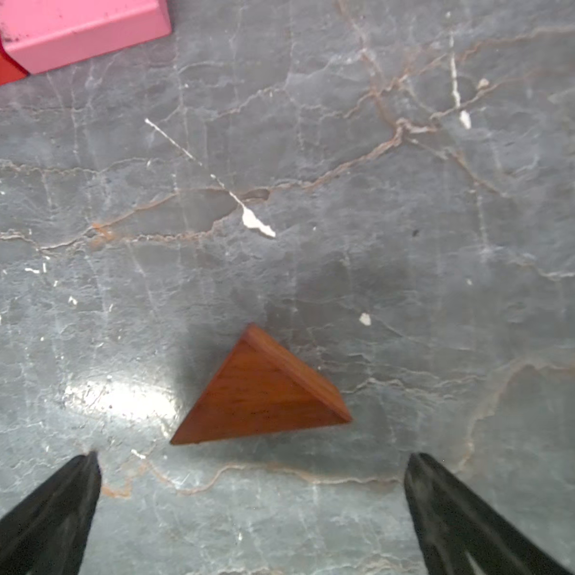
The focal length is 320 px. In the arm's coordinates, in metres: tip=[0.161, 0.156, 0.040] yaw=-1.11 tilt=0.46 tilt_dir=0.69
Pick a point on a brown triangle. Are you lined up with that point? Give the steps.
Brown triangle: at (267, 394)
Where the gripper would land: (264, 420)
Error right in the picture ≈ 0.003 m
Error up in the picture ≈ 0.020 m
Picture right, in the arm's axes = (cos(yaw), sin(yaw)) = (cos(-1.11), sin(-1.11)) = (0.445, -0.896)
Picture up, in the arm's axes = (-sin(yaw), cos(yaw)) = (0.896, 0.445)
Move = error right * picture right + error up * picture up = 0.003 * (0.445, -0.896) + 0.020 * (0.896, 0.445) = (0.019, 0.006) m
New position = tip + move = (0.161, 0.156) + (0.019, 0.006) = (0.180, 0.162) m
Length of the move = sqrt(0.019^2 + 0.006^2) = 0.01992 m
Lined up (within 0.02 m)? 0.01992 < 0.02, so yes
